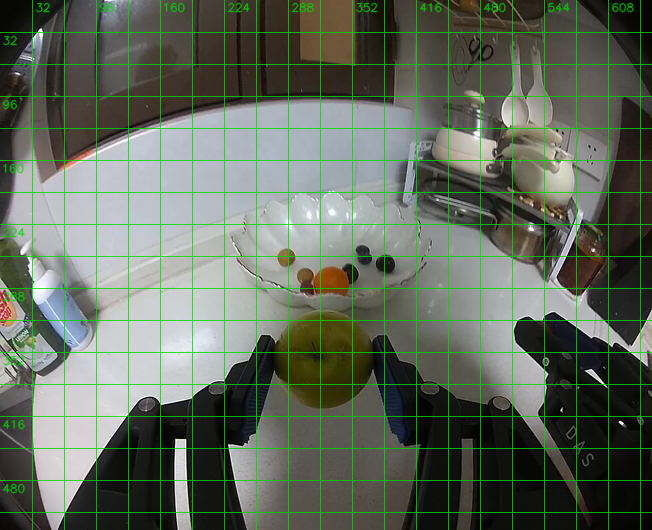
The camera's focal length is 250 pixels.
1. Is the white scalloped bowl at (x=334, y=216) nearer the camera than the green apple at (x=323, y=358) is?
no
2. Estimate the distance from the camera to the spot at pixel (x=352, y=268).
Its depth is about 348 millimeters.
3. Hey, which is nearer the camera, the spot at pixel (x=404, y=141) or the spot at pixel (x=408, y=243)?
The spot at pixel (x=408, y=243), by the look of it.
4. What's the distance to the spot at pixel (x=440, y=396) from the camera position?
Maybe 70 millimeters.
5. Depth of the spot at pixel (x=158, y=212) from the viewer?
The camera is 328 millimeters from the spot at pixel (x=158, y=212).
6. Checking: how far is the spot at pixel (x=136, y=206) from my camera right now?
It's about 299 millimeters away.
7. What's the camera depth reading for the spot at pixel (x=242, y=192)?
Close to 402 millimeters.
